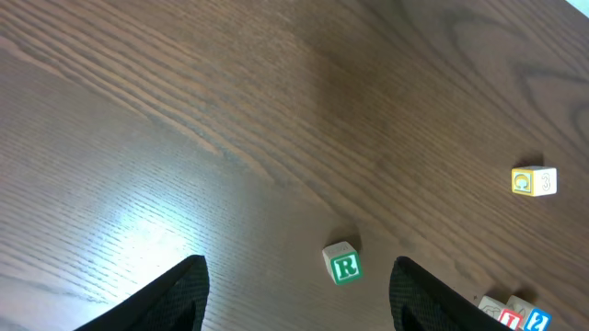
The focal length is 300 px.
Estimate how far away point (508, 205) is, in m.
0.365
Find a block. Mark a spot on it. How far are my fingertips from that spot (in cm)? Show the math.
Where the fingertips would meet: at (293, 271), depth: about 9.5 cm
Block: at (340, 254), depth: about 30.5 cm
Forward = object depth - fingertip depth = 30.5 - 9.5 = 21.0 cm
Right of the fingertips: about 4.6 cm
Down from the fingertips: about 5.6 cm
Total distance = sqrt(forward^2 + right^2 + down^2) = sqrt(21.0^2 + 4.6^2 + 5.6^2) = 22.2 cm
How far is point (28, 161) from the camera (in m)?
0.277
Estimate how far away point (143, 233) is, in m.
0.298
